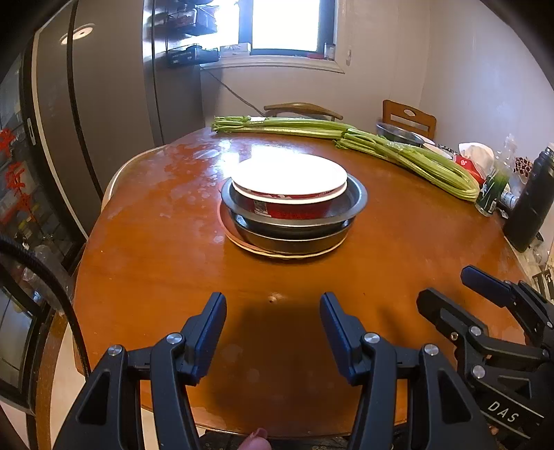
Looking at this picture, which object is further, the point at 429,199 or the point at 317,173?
the point at 429,199

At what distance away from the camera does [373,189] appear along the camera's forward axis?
352 millimetres

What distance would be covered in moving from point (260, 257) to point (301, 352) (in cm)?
11.0

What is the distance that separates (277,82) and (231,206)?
52.75 inches

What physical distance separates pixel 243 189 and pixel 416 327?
215 mm

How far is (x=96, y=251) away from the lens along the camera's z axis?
0.720 feet

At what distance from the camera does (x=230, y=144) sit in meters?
0.477

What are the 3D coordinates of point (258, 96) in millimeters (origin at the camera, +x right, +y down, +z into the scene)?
(-108, -945, 1150)

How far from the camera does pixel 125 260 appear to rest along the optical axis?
214mm

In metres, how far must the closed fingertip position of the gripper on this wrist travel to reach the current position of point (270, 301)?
0.065

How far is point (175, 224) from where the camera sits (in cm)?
26.3

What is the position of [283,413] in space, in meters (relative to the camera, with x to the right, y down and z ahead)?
(0.007, 0.130, 0.121)

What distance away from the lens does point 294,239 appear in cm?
17.8

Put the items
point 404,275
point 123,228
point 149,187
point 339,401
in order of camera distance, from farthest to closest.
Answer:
point 149,187 > point 123,228 > point 404,275 > point 339,401

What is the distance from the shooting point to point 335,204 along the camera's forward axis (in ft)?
0.548

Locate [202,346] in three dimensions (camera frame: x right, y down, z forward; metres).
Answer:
(-0.029, 0.042, 0.074)

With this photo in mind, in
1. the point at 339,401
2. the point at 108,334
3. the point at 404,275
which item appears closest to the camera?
the point at 339,401

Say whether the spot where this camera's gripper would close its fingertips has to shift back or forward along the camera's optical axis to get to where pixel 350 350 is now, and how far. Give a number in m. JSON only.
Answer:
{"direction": "back", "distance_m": 0.061}

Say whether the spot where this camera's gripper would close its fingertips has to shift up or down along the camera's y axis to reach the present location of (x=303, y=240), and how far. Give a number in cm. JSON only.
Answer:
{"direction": "up", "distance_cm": 3.5}

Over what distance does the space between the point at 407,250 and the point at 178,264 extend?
0.287 meters

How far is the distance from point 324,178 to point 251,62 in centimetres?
135.1

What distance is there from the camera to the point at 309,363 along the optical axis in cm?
15.1

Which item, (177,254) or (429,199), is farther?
(429,199)

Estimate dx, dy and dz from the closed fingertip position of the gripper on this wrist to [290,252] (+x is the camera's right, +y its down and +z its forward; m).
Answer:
(0.014, -0.025, 0.059)

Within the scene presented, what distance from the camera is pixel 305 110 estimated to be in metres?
1.167

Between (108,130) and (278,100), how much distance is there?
103.1 centimetres

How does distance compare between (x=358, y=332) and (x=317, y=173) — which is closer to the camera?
(x=358, y=332)
